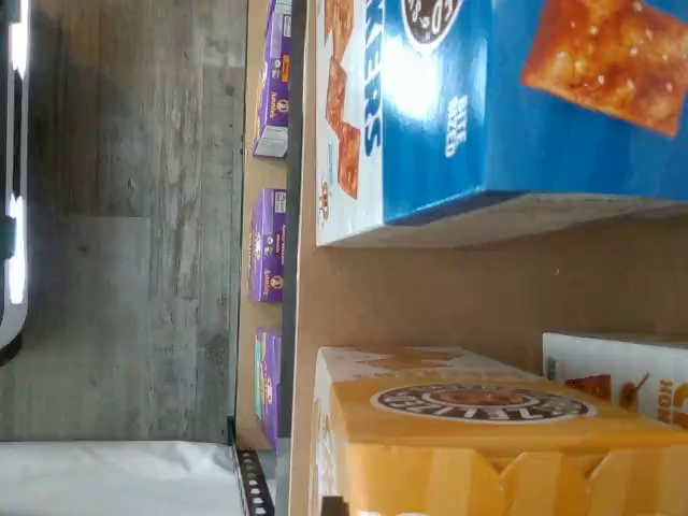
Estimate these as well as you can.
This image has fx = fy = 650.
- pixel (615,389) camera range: 29.3 cm
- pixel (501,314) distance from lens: 35.3 cm
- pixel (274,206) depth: 77.8 cm
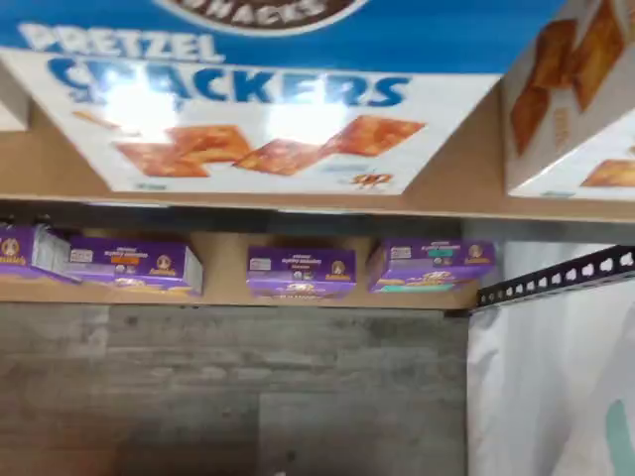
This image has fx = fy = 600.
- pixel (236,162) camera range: 23.9 cm
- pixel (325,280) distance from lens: 74.0 cm
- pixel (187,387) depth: 96.5 cm
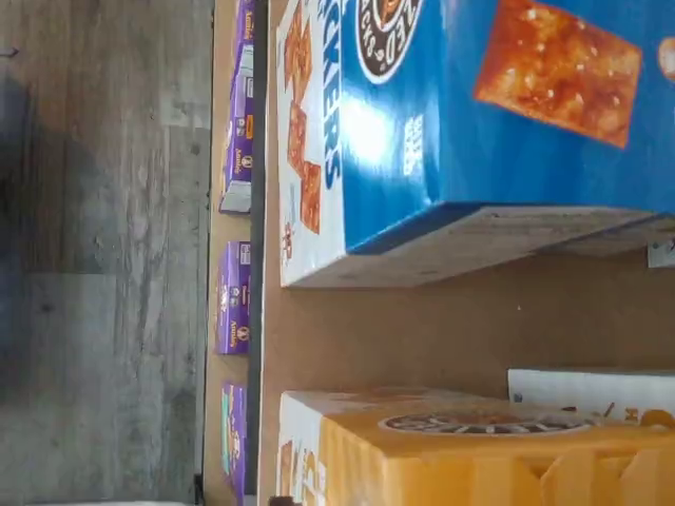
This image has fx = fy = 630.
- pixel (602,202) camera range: 13.0 cm
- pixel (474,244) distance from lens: 18.7 cm
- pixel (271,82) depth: 34.5 cm
